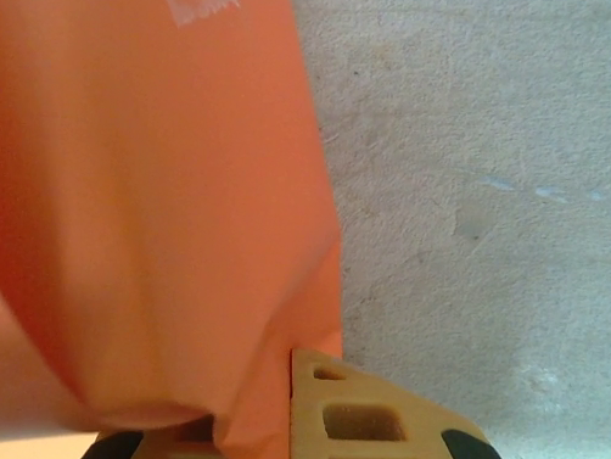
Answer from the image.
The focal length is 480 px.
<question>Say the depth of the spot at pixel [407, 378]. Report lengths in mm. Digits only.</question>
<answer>103</answer>
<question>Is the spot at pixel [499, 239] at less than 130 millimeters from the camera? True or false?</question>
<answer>true</answer>
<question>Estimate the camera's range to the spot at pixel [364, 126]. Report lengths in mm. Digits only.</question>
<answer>93</answer>
